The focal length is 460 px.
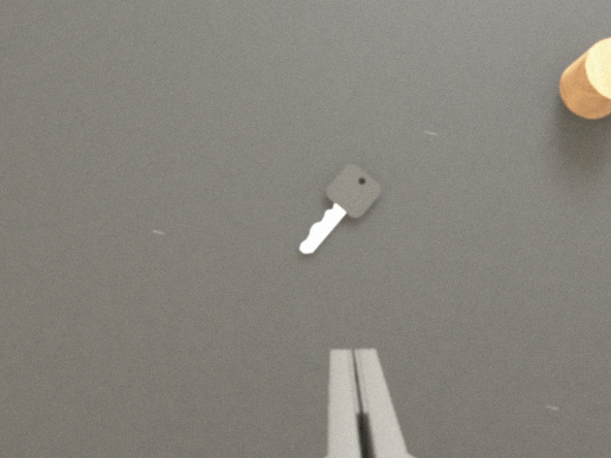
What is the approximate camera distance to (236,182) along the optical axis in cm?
25.4

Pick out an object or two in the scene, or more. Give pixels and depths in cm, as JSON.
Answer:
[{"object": "key", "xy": [344, 202], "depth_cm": 25.1}, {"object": "cylinder", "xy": [603, 78], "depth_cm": 24.4}]

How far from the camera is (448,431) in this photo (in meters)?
0.237

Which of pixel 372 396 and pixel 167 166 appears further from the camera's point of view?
pixel 167 166

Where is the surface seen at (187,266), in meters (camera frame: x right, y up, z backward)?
(-0.063, -0.020, -0.246)

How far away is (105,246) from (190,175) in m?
0.058

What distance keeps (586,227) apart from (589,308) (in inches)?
1.77

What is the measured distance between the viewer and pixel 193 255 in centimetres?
24.7

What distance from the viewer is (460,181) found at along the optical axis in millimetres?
258

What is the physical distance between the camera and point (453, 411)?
0.239m

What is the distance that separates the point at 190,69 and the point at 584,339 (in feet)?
0.864

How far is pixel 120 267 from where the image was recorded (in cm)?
24.5

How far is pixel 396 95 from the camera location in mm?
265

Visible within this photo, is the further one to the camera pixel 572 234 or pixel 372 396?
pixel 572 234

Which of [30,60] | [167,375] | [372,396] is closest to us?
[372,396]

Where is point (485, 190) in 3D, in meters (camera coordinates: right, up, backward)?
(0.101, 0.022, -0.258)

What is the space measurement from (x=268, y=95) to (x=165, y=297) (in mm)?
125

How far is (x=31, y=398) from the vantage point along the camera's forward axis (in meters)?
0.234
